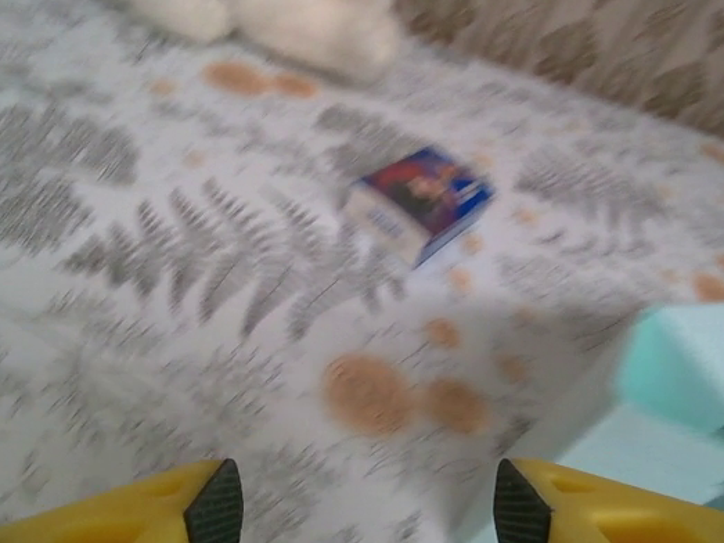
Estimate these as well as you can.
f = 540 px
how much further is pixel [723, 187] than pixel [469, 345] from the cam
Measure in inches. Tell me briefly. Depth difference is 9.7 inches.
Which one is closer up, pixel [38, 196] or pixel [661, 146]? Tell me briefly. It looks like pixel [38, 196] is nearer.
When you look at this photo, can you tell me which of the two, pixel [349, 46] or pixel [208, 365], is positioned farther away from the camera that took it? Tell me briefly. Looks like pixel [349, 46].
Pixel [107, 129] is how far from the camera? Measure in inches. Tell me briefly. 11.2 inches or so.
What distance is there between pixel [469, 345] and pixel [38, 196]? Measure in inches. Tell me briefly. It comes to 8.4 inches.
